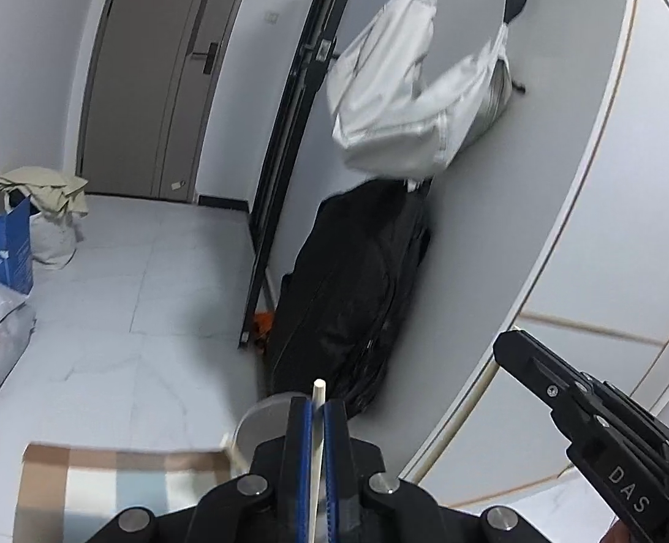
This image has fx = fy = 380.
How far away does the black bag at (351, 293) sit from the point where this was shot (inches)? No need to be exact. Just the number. 22
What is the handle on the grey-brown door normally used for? It is used to open and close the door.
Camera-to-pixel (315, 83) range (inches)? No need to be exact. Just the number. 36
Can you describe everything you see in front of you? I see a room with a pale, glossy tiled floor, a closed grey-brown door at the far end, and some bags piled along the left side. A white bag and a large black bag hang against a grey wall near a black frame. Close to me, my gripper holds a thin, light-coloured stick near some checked fabric.
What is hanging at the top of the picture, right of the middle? A white bag
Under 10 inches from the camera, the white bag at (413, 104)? no
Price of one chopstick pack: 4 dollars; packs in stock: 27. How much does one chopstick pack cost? 4 dollars
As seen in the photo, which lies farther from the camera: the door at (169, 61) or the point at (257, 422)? door
